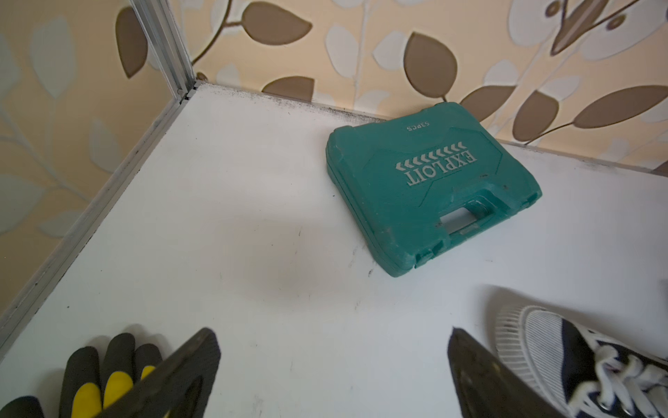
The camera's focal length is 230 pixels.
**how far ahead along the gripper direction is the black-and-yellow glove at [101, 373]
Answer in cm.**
About 5 cm, forward only.

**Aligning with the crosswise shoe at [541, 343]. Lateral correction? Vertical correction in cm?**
The move is 20 cm right and 12 cm down.

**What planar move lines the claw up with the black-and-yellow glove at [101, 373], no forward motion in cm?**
Just 19 cm left and 11 cm down.

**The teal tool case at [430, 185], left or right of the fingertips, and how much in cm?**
I'd say 12 cm right.

